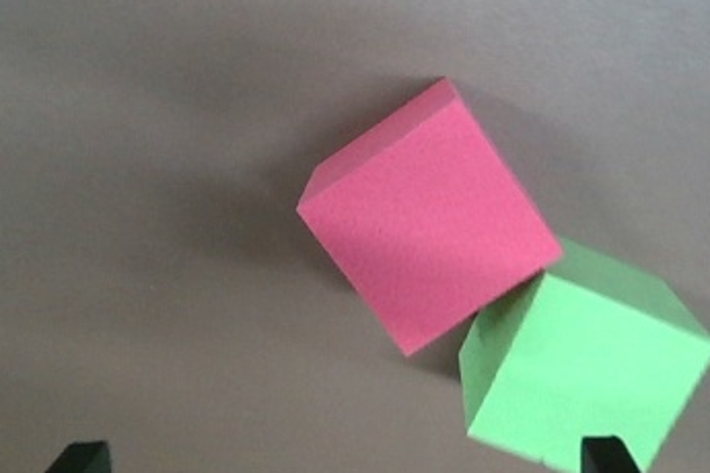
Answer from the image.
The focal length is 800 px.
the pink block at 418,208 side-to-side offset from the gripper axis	1.6 centimetres right.
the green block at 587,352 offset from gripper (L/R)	6.7 centimetres right.
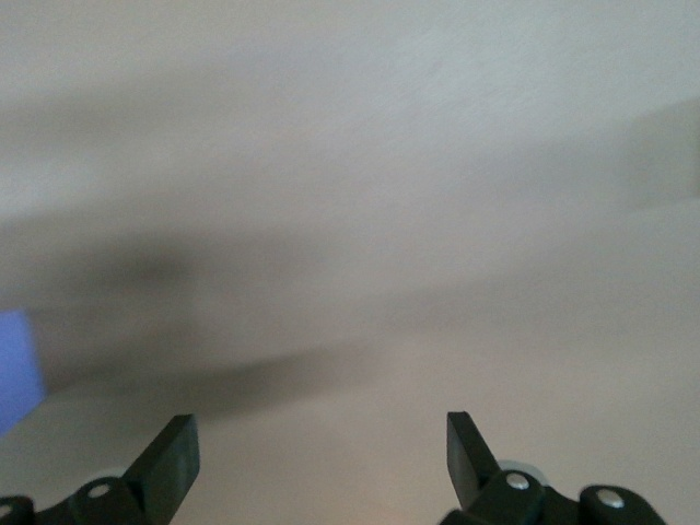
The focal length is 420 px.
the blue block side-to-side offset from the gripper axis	18.7 centimetres left.
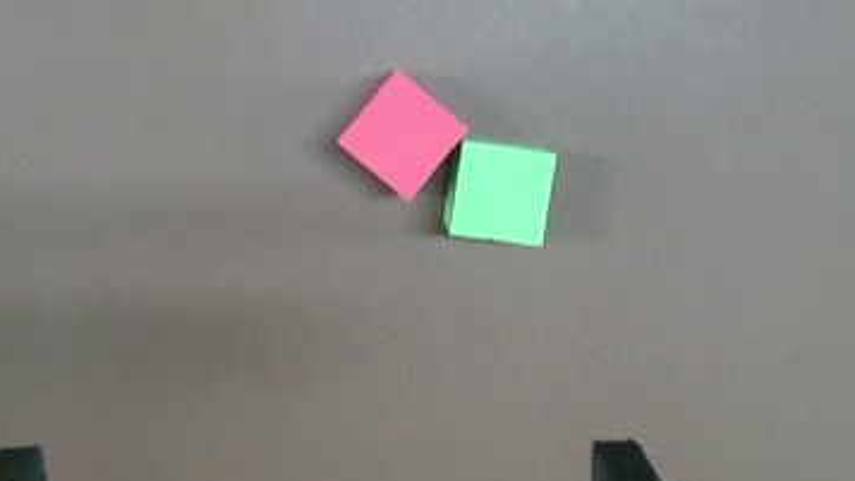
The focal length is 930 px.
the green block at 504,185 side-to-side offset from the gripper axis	9.0 centimetres right.
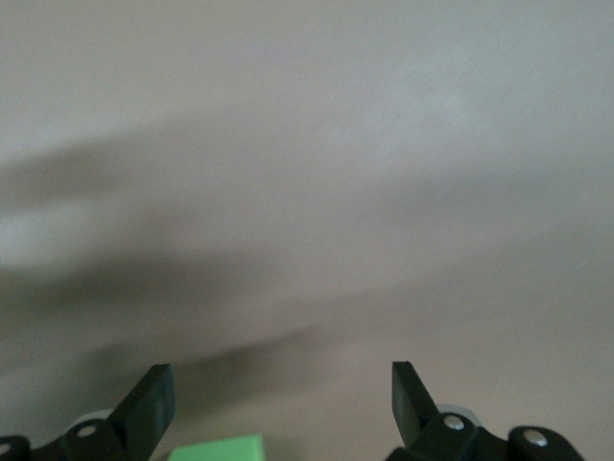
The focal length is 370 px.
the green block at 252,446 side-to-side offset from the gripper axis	2.8 centimetres left.
